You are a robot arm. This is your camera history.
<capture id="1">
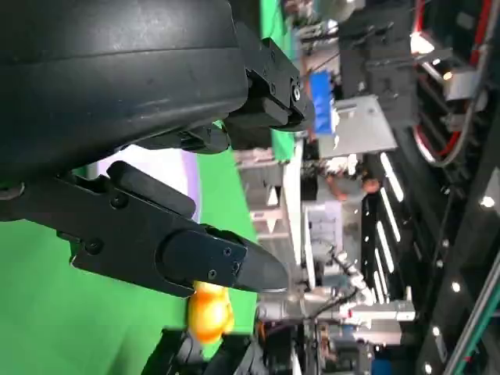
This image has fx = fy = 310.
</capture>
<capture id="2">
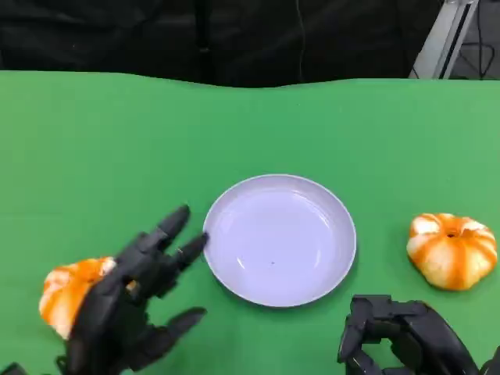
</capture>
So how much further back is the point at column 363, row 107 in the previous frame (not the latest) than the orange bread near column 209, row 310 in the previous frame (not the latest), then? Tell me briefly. About 1.32 metres.
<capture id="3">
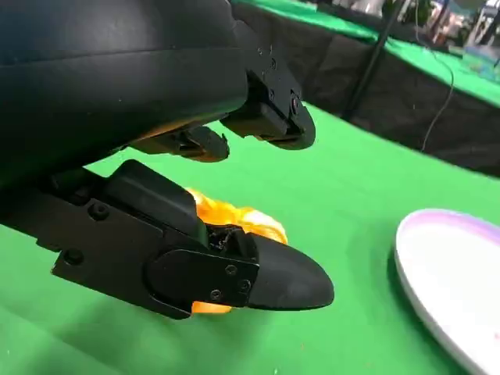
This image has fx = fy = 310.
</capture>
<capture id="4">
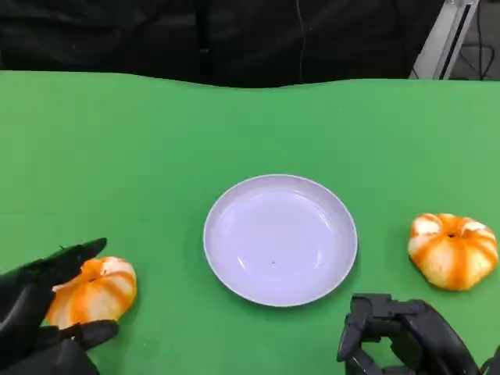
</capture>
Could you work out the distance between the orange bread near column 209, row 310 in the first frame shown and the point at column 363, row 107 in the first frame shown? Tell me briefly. Estimated: 1.61 metres.
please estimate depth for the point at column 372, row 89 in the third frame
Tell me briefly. I'd say 0.88 metres.
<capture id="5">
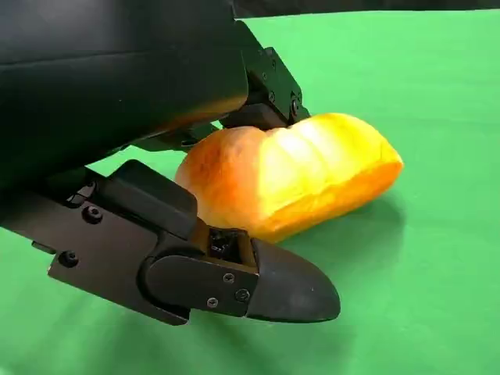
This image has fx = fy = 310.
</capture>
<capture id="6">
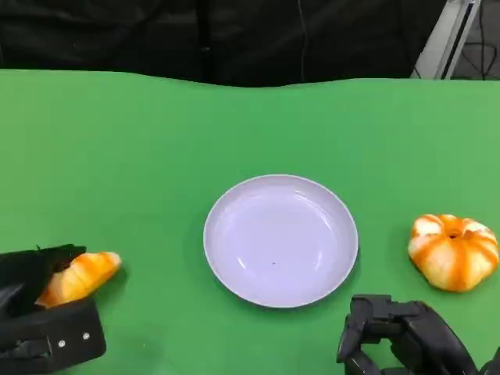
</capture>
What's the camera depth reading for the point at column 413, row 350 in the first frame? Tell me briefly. I'd estimate 4.89 metres.
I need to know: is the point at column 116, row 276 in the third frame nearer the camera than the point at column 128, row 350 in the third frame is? Yep
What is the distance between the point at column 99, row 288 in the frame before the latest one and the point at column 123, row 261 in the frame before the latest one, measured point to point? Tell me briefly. Estimated: 0.01 metres.
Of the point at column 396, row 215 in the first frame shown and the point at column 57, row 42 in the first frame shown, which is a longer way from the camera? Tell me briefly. The point at column 396, row 215 in the first frame shown, by depth.
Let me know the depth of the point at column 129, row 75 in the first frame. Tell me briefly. Close to 0.06 metres.
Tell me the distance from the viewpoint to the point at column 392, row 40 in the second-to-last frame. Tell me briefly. Around 0.34 metres.
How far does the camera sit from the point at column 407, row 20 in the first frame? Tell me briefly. Its depth is about 2.15 metres.
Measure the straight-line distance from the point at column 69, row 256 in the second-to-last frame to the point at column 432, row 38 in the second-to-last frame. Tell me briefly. Approximately 0.39 metres.
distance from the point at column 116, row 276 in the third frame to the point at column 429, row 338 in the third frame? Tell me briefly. Around 0.22 metres, point to point.
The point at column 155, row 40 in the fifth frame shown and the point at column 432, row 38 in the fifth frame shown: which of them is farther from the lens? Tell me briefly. The point at column 432, row 38 in the fifth frame shown is further.
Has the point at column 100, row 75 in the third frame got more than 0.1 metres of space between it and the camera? Nope
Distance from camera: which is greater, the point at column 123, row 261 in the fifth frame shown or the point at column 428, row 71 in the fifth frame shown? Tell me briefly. That's the point at column 428, row 71 in the fifth frame shown.
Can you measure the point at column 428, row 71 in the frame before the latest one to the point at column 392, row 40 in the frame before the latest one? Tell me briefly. They're about 0.09 metres apart.
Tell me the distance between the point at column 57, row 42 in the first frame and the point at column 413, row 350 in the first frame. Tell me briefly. About 6.09 metres, straight-line.
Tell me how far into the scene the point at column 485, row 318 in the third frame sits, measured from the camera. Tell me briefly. Around 0.24 metres.
